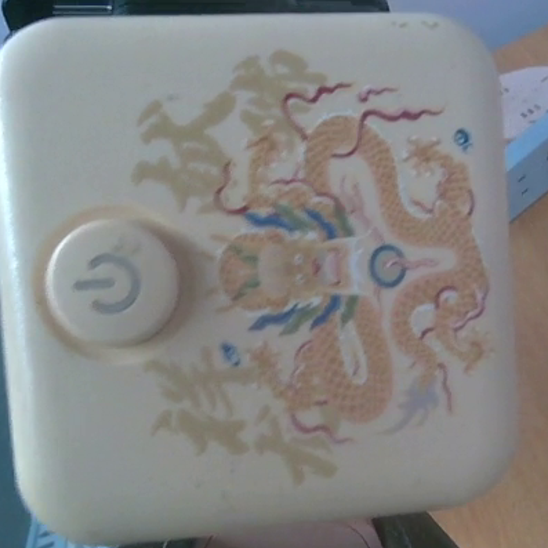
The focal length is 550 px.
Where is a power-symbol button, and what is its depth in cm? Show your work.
Location: (113, 276)
Edges: (46, 282), (178, 282)
Size in pixels = 178 - 46 = 132 px
Actual size ≈ 1.3 cm
Distance from the camera = focal length × actual size / size in pixels = 550 × 1.3 / 132 = 5.4 cm
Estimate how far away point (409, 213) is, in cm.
6.0
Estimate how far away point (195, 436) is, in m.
0.057
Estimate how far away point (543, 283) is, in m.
0.378
